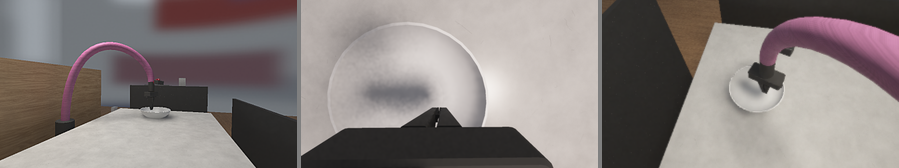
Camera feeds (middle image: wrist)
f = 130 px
Question: Taking depth into account, what's the distance between the point at (405, 82) and the bowl @ (405, 79)? Answer in centimeters.
Answer: 0.5

Question: what is distance of the bowl @ (405, 79) to the camera
Answer in centimeters.
Answer: 19.6

Question: How far is the point at (561, 55) from where the picture was taken? Answer in centimeters.
Answer: 21.1

Question: Find the distance between the point at (310, 91) and the camera. Answer in centimeters.
Answer: 19.4

Question: I'd like the distance from the camera to the point at (405, 82). Answer in centimeters.
Answer: 19.7

Question: What's the depth to the point at (500, 117)? Answer in centimeters.
Answer: 21.7

